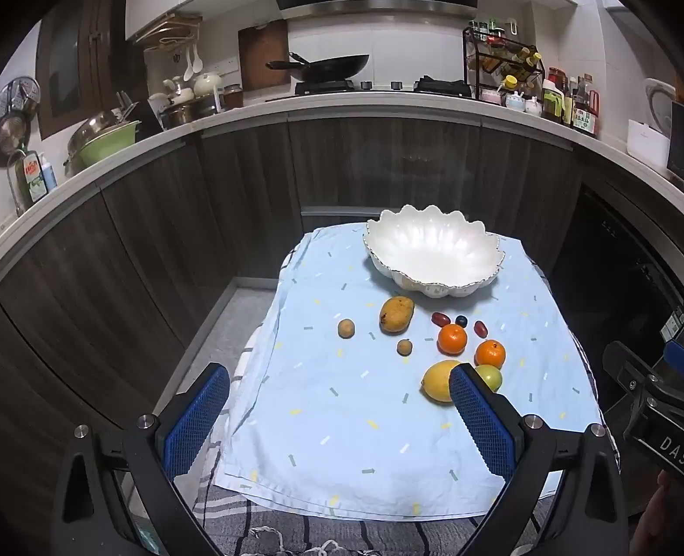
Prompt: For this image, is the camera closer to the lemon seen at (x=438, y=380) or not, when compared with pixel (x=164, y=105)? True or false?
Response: True.

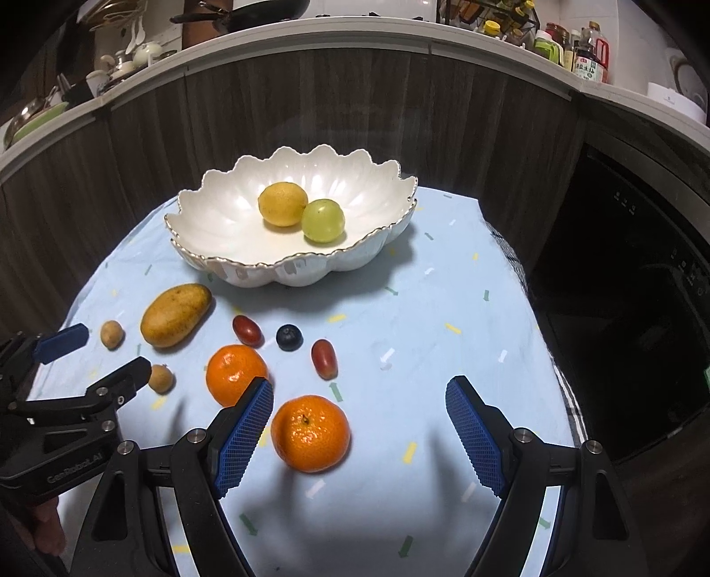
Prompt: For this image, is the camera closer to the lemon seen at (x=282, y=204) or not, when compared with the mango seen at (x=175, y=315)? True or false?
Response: False.

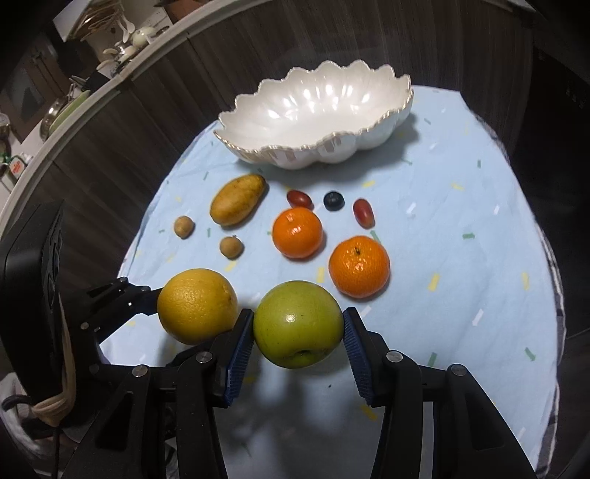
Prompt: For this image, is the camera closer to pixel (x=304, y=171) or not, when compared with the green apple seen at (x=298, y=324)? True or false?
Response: False.

